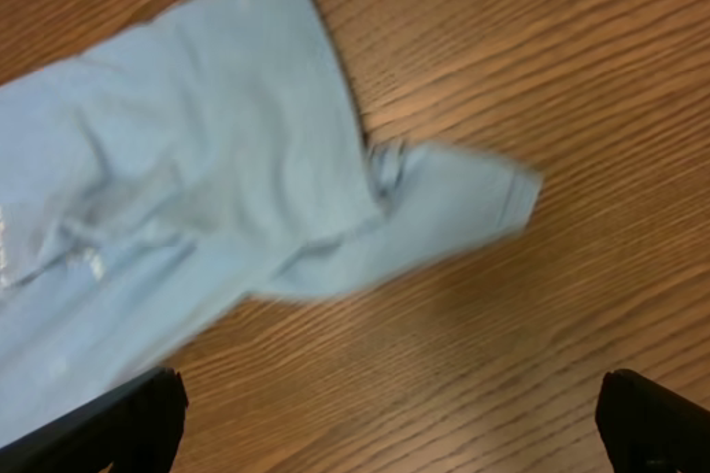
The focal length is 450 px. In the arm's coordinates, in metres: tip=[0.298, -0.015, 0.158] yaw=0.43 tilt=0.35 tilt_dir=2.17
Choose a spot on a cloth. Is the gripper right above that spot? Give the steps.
Cloth: at (173, 188)
Spot straight below the gripper: (410, 262)
Gap right in the picture ≈ -0.146 m
Gap up in the picture ≈ 0.044 m
Picture right, in the arm's axes = (cos(yaw), sin(yaw)) = (cos(0.43), sin(0.43)) = (0.909, 0.417)
Picture up, in the arm's axes = (-sin(yaw), cos(yaw)) = (-0.417, 0.909)
Move = gap right * picture right + gap up * picture up = -0.146 * (0.909, 0.417) + 0.044 * (-0.417, 0.909) = (-0.151, -0.021) m
Goal = tip + move = (0.298, -0.015) + (-0.151, -0.021) = (0.147, -0.036) m
Length of the move = sqrt((-0.151)^2 + (-0.021)^2) = 0.152 m
Lined up (within 0.02 m)? 0.152 >= 0.02, so no
